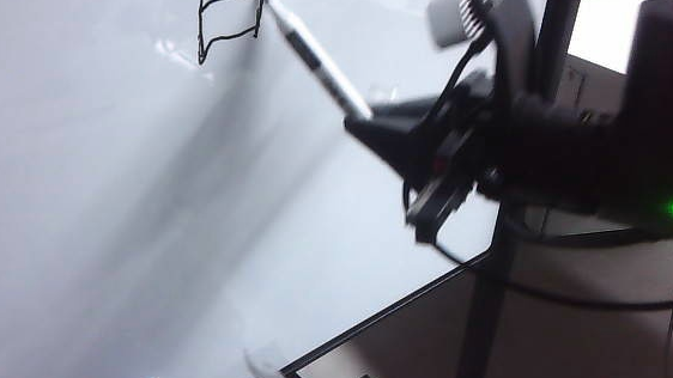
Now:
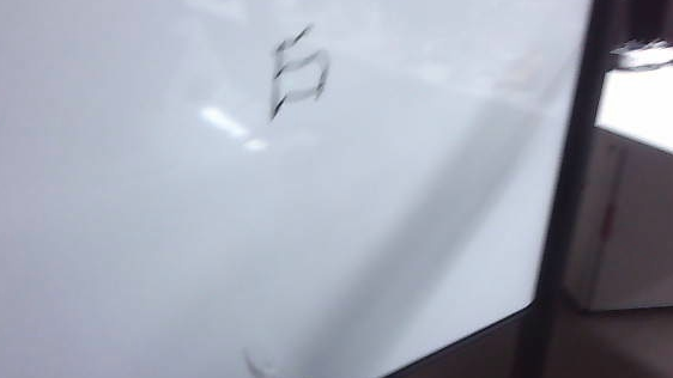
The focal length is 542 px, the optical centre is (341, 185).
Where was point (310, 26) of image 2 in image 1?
out of view
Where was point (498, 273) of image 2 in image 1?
[460, 218]
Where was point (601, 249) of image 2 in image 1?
hidden
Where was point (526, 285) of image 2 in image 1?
[487, 228]
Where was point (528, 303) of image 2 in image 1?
[488, 246]
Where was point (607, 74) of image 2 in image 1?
[581, 1]
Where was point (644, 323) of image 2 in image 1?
[595, 247]
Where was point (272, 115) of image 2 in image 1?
[200, 56]
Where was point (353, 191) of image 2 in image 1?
[303, 142]
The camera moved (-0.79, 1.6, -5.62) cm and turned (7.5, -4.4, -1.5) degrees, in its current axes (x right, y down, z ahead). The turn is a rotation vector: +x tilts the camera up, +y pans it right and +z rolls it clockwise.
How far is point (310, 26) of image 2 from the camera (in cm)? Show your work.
In image 1: out of view, so can't triangulate
Depth ≈ 40.0 cm
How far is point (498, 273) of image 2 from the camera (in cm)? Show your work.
In image 1: (460, 218)
Lens distortion: small
With the camera's turn undone = (460, 218) rotated by (-7.5, 4.4, 1.5) degrees = (505, 295)
Shift in y = 295 − 273 = 22 px
Pixels from centre = 295 − 185 = 110 px
Depth = (focal length × move down − pixels from centre × move ahead) / shift = (542 × 1.6 − 110 × (-5.62)) / 22 = (867.2 − (-618.2)) / 22 = 1485.4 / 22 = 67.5 cm
